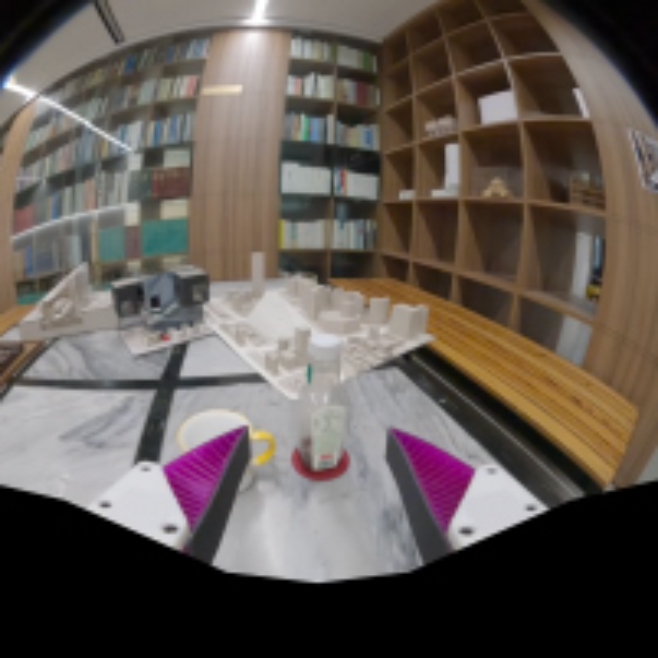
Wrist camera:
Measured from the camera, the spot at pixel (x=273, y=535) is 281 millimeters away.
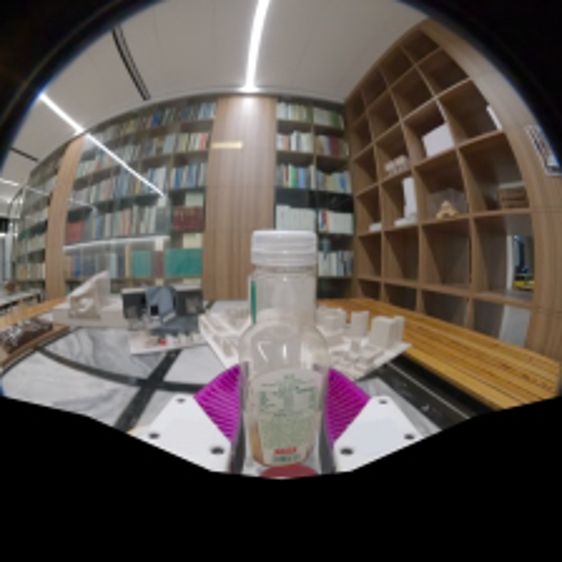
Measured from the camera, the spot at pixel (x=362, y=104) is 2118 millimeters away.
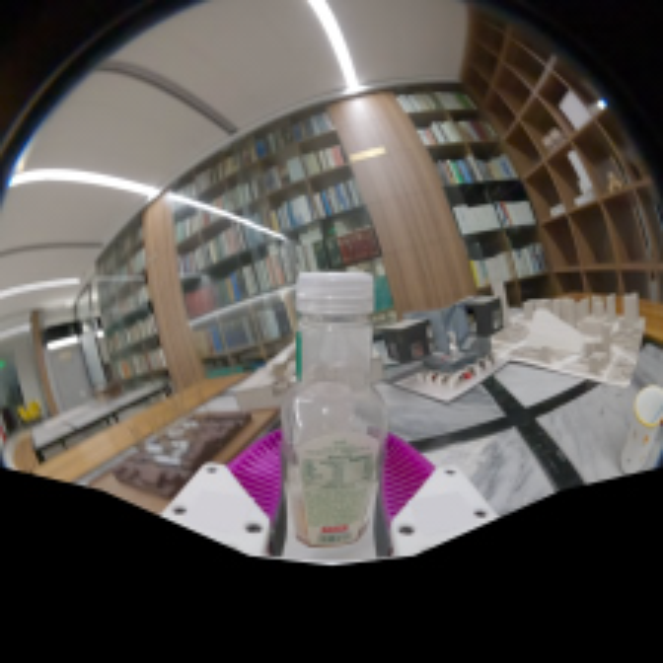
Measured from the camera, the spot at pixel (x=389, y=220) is 2120 millimeters away.
